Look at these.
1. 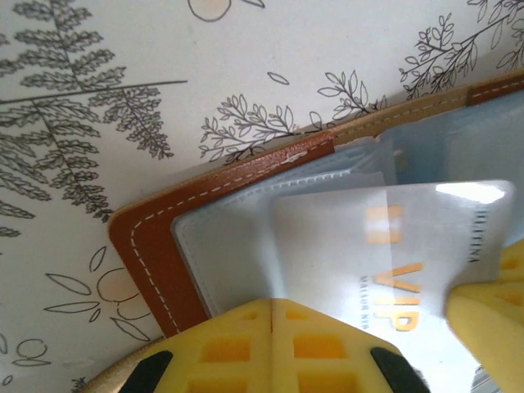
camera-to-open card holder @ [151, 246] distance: 7 centimetres
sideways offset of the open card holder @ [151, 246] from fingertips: left 3 centimetres
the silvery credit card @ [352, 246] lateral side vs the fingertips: right
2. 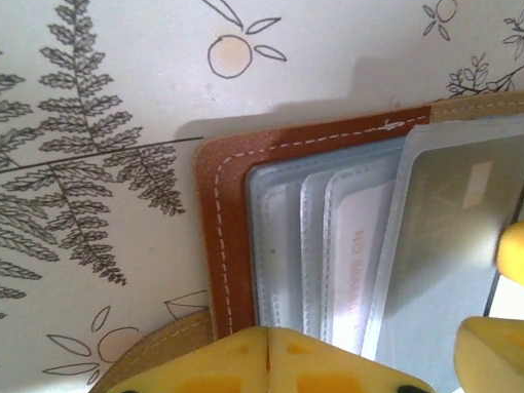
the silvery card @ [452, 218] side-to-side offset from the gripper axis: right 5 centimetres
